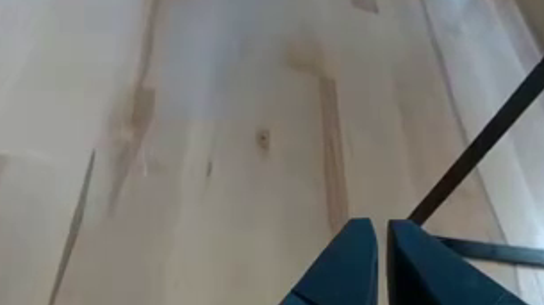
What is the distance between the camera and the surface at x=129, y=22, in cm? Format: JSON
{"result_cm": 35.9}
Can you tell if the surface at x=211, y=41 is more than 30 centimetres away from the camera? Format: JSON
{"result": true}
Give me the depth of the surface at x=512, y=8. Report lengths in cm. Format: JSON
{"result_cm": 53.7}
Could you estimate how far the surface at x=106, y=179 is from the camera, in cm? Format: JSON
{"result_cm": 28.1}
